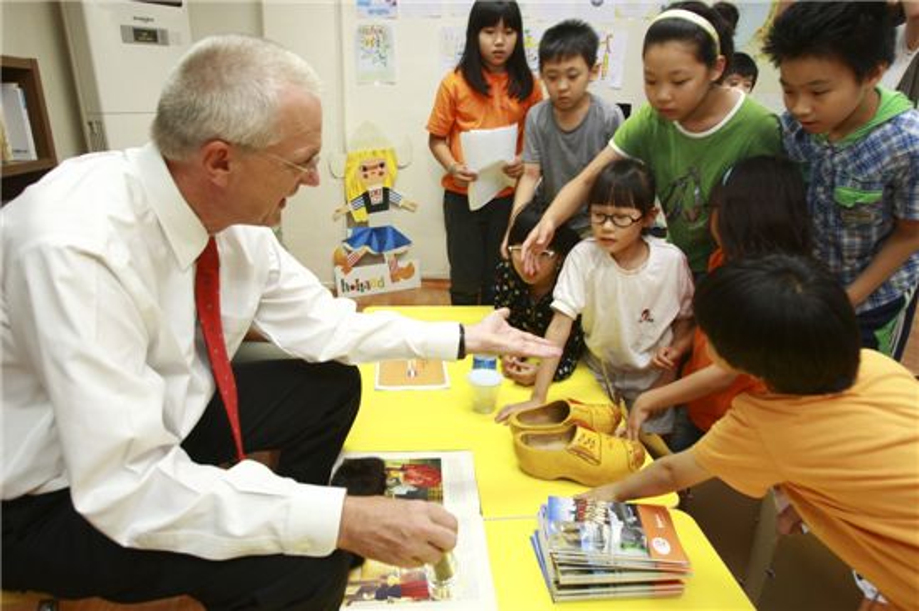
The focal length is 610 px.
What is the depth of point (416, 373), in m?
1.80
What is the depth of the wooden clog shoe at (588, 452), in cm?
135.5
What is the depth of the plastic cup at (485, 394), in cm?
160.3
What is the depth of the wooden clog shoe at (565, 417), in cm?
153.7
